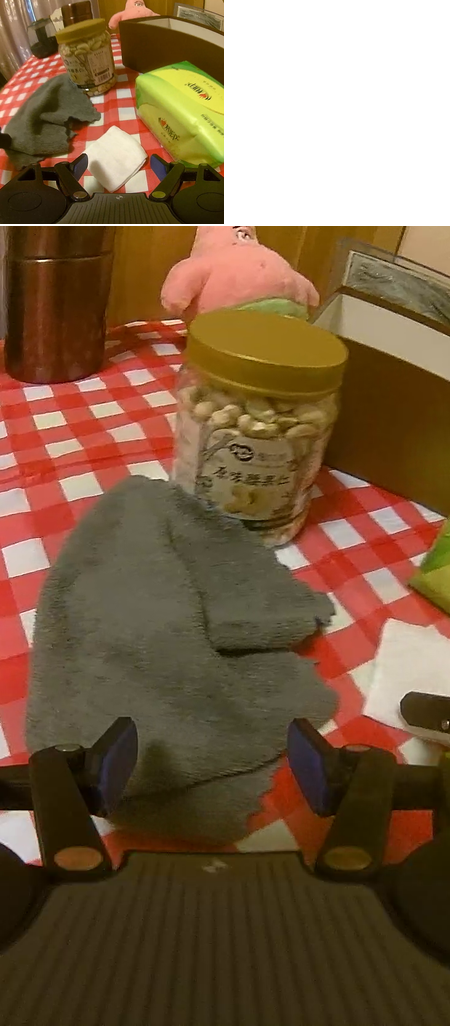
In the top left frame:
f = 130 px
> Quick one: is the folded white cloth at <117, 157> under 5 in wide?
yes
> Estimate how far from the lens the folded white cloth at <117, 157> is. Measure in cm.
17.3 cm
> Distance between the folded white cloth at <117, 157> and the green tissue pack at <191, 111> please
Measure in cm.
10.8 cm
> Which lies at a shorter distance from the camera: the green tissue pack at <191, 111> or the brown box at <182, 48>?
the green tissue pack
